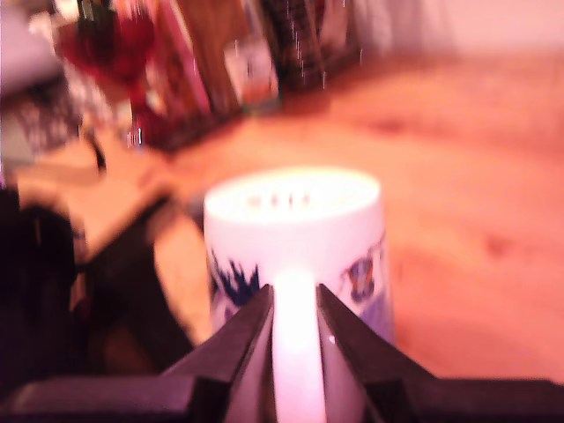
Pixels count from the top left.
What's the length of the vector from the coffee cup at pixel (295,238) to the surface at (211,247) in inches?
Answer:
Estimated: 1.5 inches.
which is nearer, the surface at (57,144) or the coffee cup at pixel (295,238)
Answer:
The nearer one is the coffee cup at pixel (295,238).
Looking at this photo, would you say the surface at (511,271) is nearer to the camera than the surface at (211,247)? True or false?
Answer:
false
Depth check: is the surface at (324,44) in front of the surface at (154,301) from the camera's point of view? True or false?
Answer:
false
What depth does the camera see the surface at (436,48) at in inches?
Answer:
The depth is 21.6 inches.
